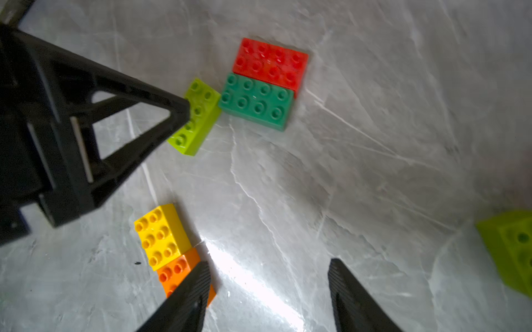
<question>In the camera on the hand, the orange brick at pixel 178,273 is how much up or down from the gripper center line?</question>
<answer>Down: 68 millimeters</answer>
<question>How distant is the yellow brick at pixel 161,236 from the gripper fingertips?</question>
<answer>126 millimeters</answer>
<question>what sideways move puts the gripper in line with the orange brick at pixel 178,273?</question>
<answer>Left: 78 millimeters</answer>
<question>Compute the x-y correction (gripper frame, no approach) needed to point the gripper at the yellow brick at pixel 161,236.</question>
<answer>Left: 98 millimeters; down: 45 millimeters</answer>
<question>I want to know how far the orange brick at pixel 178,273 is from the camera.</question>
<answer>167 millimeters</answer>
